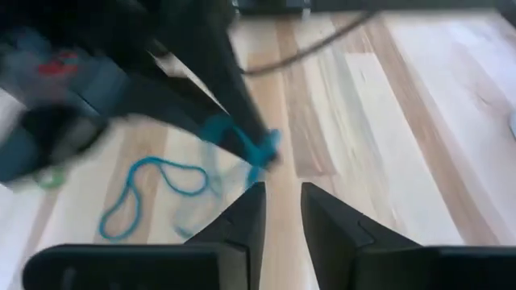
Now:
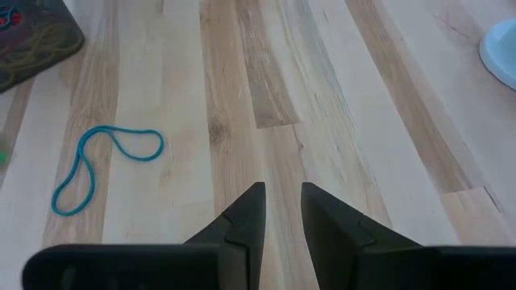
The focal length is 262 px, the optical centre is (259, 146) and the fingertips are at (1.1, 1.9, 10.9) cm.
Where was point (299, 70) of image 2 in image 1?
[337, 124]
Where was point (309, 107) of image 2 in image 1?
[346, 160]
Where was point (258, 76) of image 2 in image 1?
[299, 126]
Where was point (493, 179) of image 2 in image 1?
out of view
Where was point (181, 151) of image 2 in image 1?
[225, 192]
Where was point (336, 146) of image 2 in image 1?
[370, 198]
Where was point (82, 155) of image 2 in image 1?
[131, 183]
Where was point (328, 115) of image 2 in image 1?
[364, 169]
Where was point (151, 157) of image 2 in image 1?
[195, 193]
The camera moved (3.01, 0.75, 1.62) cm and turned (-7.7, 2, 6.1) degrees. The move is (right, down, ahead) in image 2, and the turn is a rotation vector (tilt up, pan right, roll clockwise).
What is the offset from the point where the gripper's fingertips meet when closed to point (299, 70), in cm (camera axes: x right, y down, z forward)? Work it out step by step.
Same point in image 1: (337, 124)
Lens distortion: small
Without the rotation = (337, 124) rotated by (7.7, -2, -6.1) degrees = (324, 80)
Shift in x = 324 - 299 = 25 px
Pixels from centre = 324 - 259 = 65 px
Depth = (focal length * move right - pixels from centre * move ahead) / shift = (262 * 3.01 - 65 * 1.62) / 25 = (788.62 - 105.3) / 25 = 683.32 / 25 = 27.3 cm
Right of the camera = (x - centre x) * depth / focal length = (299 - 259) * 27.3 / 262 = 4.2 cm
Down from the camera = (y - centre y) * depth / focal length = (70 - 146) * 27.3 / 262 = -7.9 cm
Offset = (right, down, depth) - fingertips = (4.2, -7.9, 27.3) - (1.1, 1.9, 10.9) = (3.1, -9.8, 16.4) cm
Would the fingertips close on that exact spot? no
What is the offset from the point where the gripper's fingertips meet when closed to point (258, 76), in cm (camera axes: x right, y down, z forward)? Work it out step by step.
Same point in image 1: (299, 126)
Lens distortion: small
Without the rotation = (299, 126) rotated by (7.7, -2, -6.1) degrees = (286, 86)
Shift in x = 286 - 258 = 28 px
Pixels from centre = 286 - 259 = 27 px
Depth = (focal length * move right - pixels from centre * move ahead) / shift = (262 * 3.01 - 27 * 1.62) / 28 = (788.62 - 43.74) / 28 = 744.88 / 28 = 26.6 cm
Right of the camera = (x - centre x) * depth / focal length = (258 - 259) * 26.6 / 262 = -0.1 cm
Down from the camera = (y - centre y) * depth / focal length = (76 - 146) * 26.6 / 262 = -7.1 cm
Offset = (right, down, depth) - fingertips = (-0.1, -7.1, 26.6) - (1.1, 1.9, 10.9) = (-1.2, -9.0, 15.7) cm
Would the fingertips close on that exact spot? no
